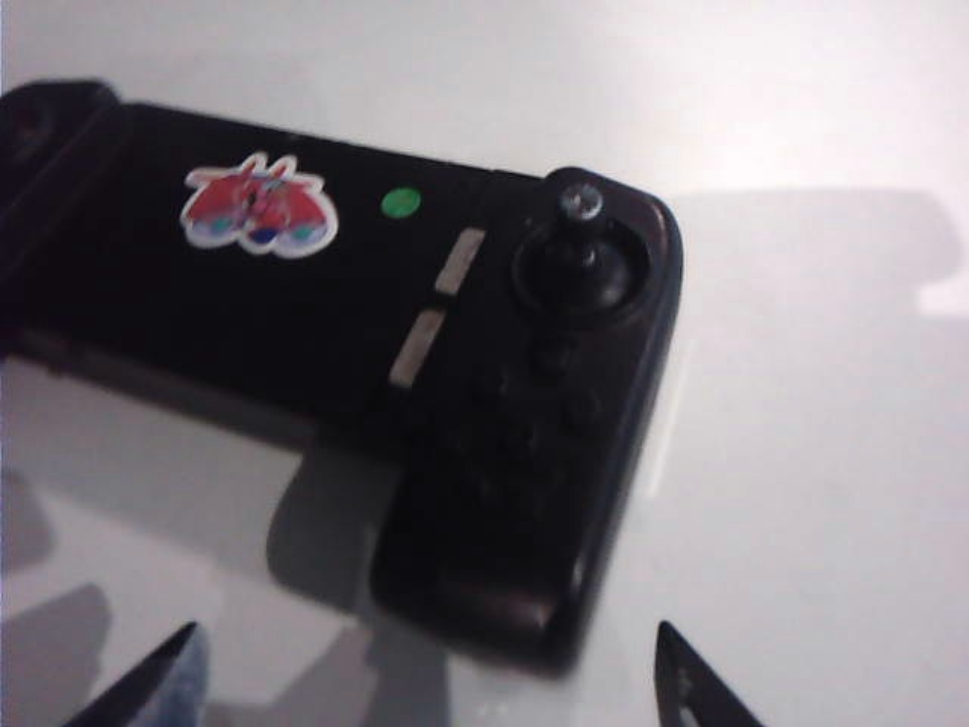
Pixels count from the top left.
I need to move sideways to line up with the remote control, and the move is 0.003 m to the right.
In the end effector's own frame, reaching the green light near (401, 200) takes a move of 0.017 m to the left, 0.025 m up and 0.109 m forward.
The axial distance from the jaws to the remote control is 0.065 m.
